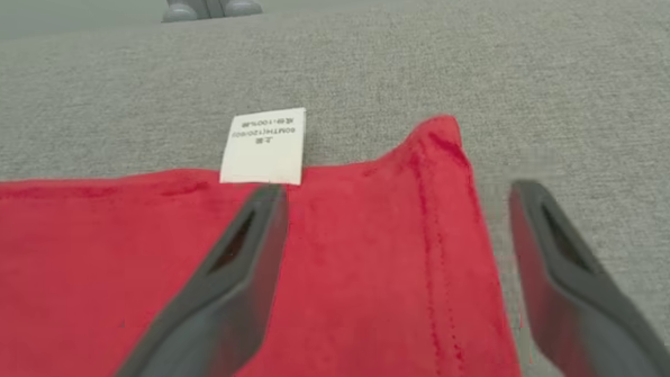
Guess how far pixel x=609, y=36 is from the lens. Answer: 24.0 cm
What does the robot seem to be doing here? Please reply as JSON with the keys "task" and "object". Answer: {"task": "handling or positioning fabric", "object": "red cloth item"}
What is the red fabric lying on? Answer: A grey textured surface
Find which of the white care label at x=262, y=146 and pixel x=434, y=91 lies farther from the camera. Answer: Pixel x=434, y=91
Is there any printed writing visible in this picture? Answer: Yes, there is printed writing in view.
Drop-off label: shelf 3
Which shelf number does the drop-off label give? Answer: The drop-off label gives shelf 3.
